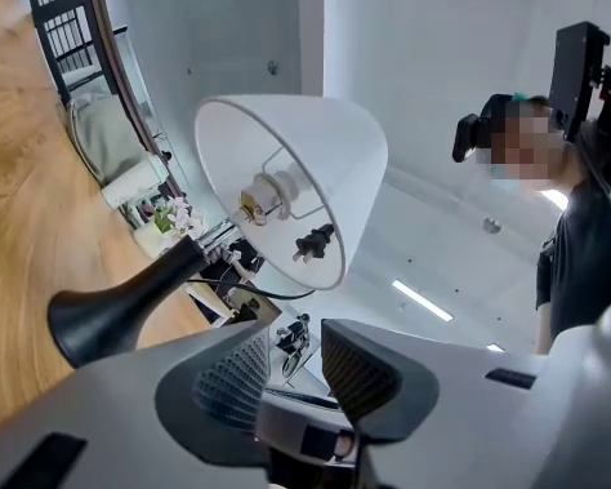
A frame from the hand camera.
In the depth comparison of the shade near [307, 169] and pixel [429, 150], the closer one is the shade near [307, 169].
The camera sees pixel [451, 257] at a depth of 2.61 m.
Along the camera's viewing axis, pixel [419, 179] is 2.24 m out.
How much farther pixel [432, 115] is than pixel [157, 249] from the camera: 1.13 m.
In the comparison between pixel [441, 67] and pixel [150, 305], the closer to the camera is pixel [150, 305].
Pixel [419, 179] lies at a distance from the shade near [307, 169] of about 2.73 m.
